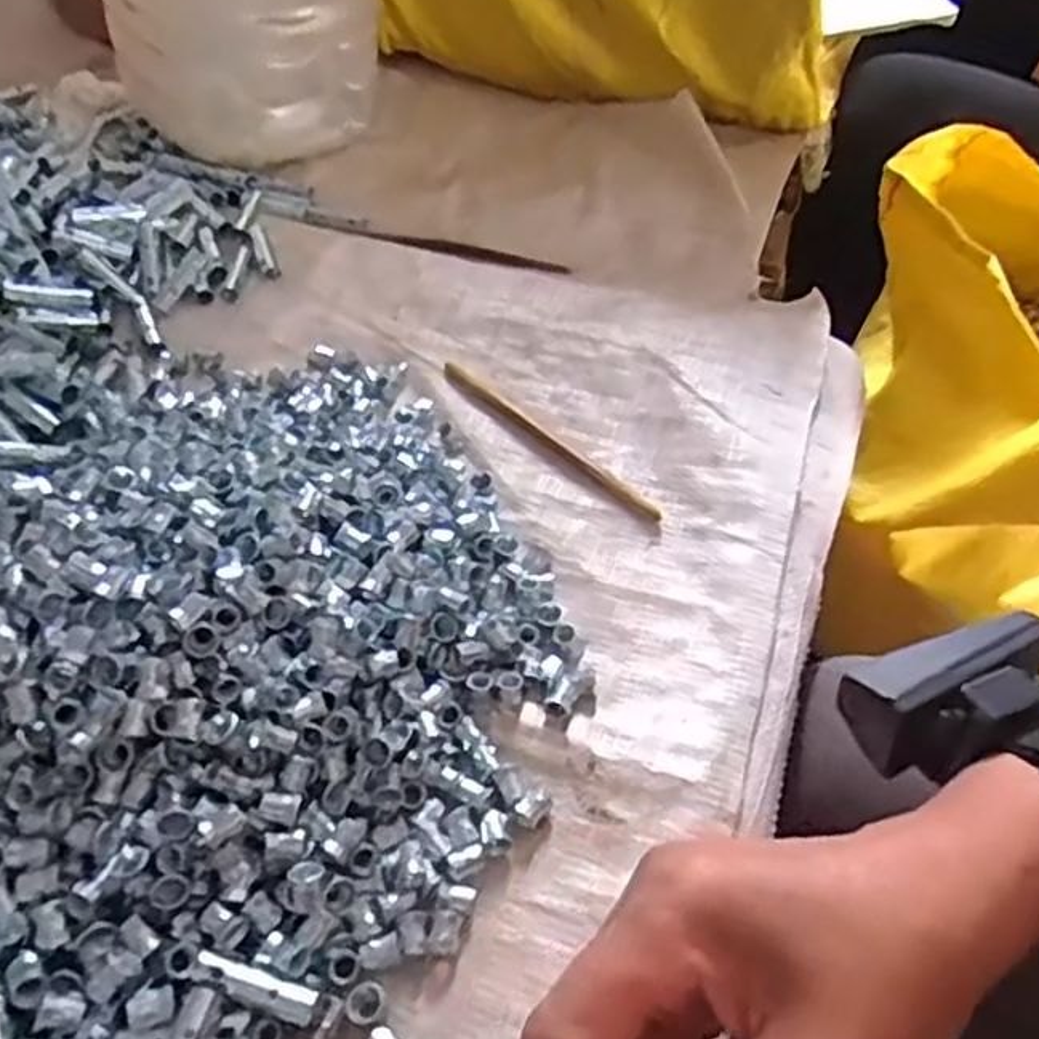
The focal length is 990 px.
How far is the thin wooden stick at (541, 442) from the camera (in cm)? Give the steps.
Endpoints: (442, 367), (662, 523)
Real size ≈ 13.5 cm
Size in the image = √((662 − 442)² + (523 − 367)²) = 270 px
Distance from the camera = focal length × real size ÷ size in the image = 990 × 13.5 ÷ 270 = 49.5 cm
